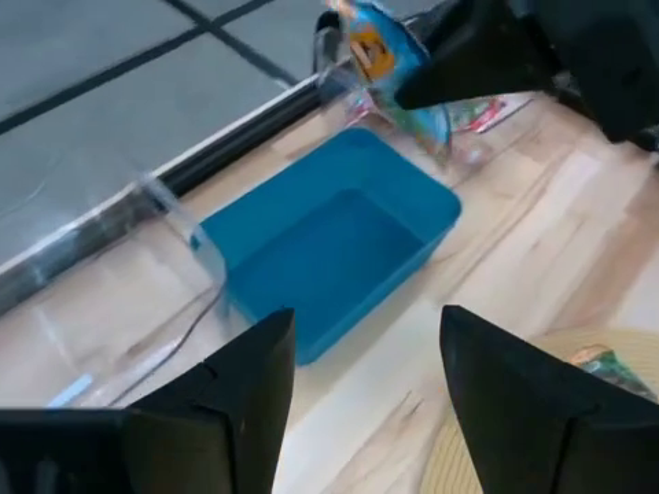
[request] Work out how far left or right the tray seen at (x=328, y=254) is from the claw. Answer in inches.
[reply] Left: 0.5 inches
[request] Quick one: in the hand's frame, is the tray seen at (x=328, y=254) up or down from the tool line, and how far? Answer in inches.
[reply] Down: 3.3 inches
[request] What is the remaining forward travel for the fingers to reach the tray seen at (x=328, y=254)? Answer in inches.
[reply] Around 10.9 inches
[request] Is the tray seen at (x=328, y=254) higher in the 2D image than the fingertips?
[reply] Yes
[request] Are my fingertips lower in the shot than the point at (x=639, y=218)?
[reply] Yes
